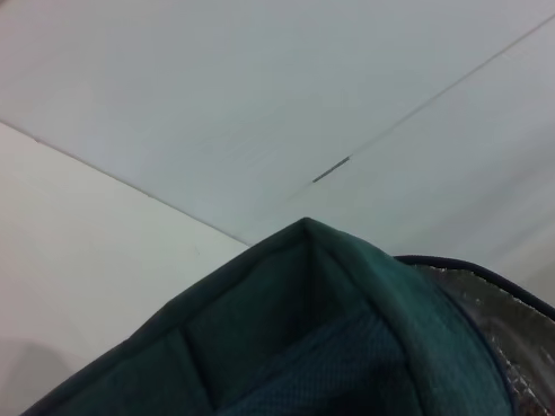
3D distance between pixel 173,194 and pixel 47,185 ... 6 inches.
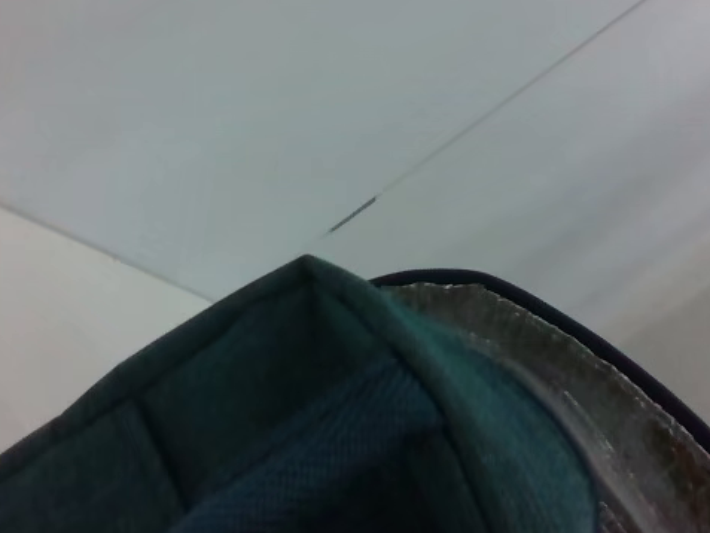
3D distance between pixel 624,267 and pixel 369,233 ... 24 inches.
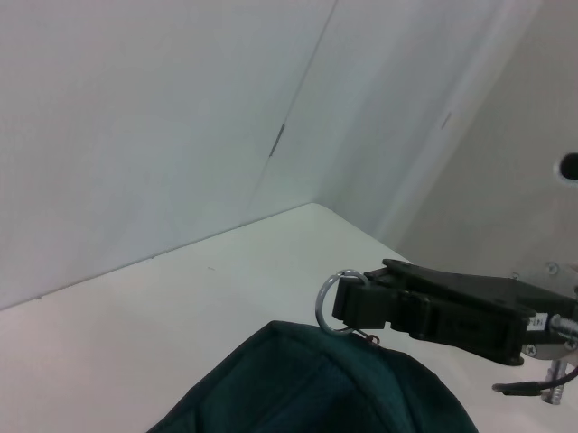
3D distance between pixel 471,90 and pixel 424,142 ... 8 inches.
